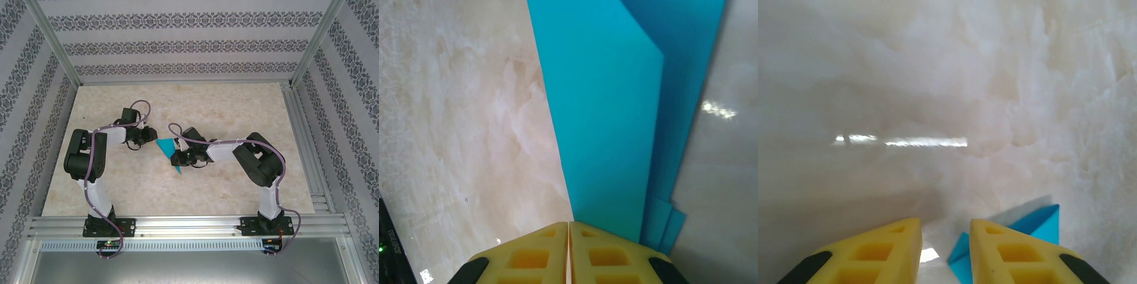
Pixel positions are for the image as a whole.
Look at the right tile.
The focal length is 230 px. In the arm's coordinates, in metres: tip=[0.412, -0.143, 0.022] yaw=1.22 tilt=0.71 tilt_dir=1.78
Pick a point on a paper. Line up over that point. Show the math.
Paper: at (1036, 224)
Where the gripper would land: (937, 223)
Gap right in the picture ≈ 0.055 m
Gap up in the picture ≈ -0.012 m
Picture right, in the arm's axes = (cos(yaw), sin(yaw)) = (cos(1.22), sin(1.22)) = (0.344, 0.939)
Picture up, in the arm's axes = (-sin(yaw), cos(yaw)) = (-0.939, 0.344)
Move = gap right · picture right + gap up · picture up = 0.055 · (0.344, 0.939) + (-0.012) · (-0.939, 0.344) = (0.030, 0.048) m
New position = tip + move = (0.412, -0.143) + (0.030, 0.048) = (0.442, -0.095) m
Length of the move = √(0.030² + 0.048²) = 0.057 m
Lined up before moving (within 0.02 m)? 0.057 ≥ 0.02, so no
